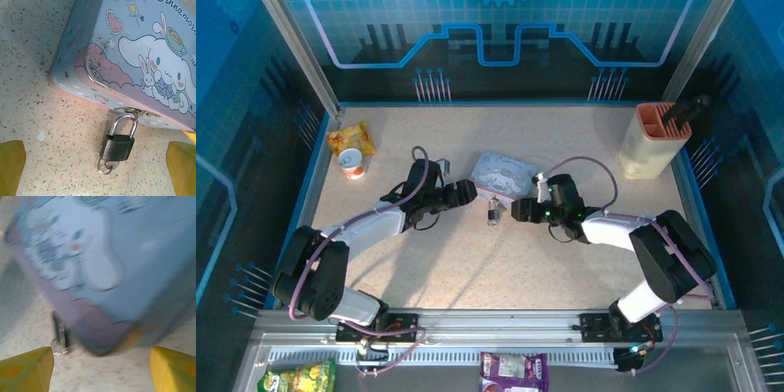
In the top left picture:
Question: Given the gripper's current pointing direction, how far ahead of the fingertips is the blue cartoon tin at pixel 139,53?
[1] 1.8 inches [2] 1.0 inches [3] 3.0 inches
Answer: 3

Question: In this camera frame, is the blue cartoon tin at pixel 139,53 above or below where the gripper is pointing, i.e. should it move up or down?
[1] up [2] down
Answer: 1

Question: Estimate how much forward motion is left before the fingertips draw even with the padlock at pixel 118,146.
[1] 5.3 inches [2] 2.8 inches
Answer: 2

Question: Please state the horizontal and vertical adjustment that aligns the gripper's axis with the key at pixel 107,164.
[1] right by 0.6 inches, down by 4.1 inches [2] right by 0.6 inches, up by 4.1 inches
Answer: 1

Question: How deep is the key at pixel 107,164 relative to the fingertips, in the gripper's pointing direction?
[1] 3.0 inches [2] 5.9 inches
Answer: 1

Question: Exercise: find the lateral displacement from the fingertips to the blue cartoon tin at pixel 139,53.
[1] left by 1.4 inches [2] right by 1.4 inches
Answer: 2

